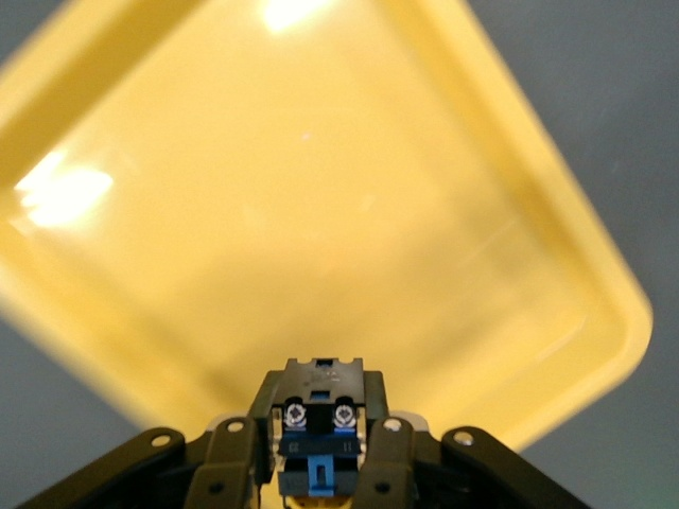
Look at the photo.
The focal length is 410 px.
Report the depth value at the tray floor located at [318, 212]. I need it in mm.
Its depth is about 234 mm.
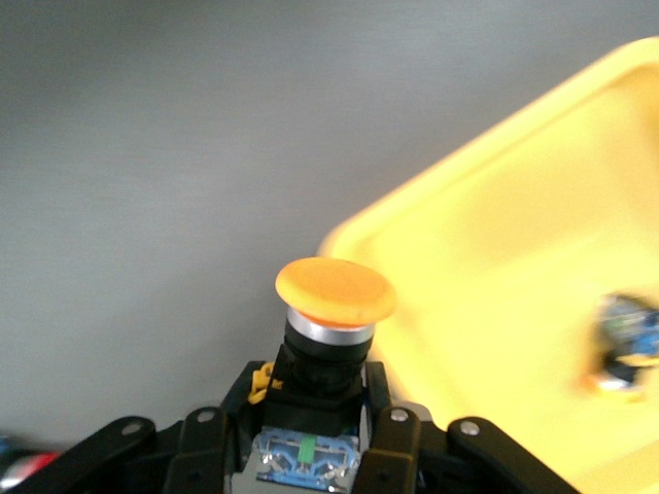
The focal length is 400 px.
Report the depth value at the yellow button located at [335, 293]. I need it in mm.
Its depth is about 124 mm.
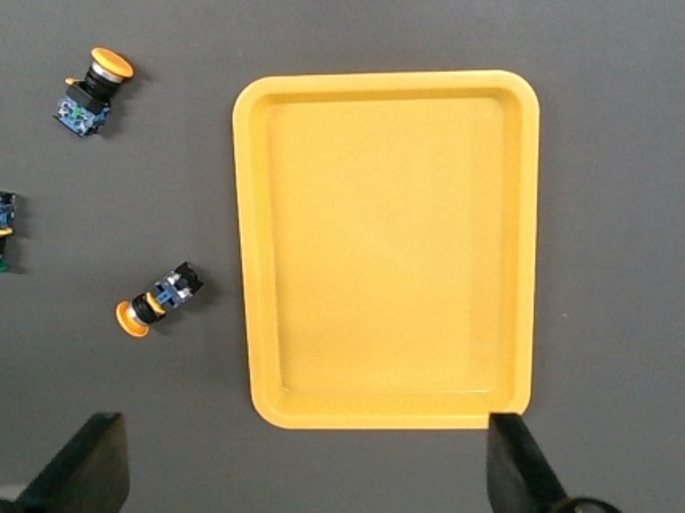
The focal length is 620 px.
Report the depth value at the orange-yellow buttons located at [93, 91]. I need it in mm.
Its depth is about 536 mm.
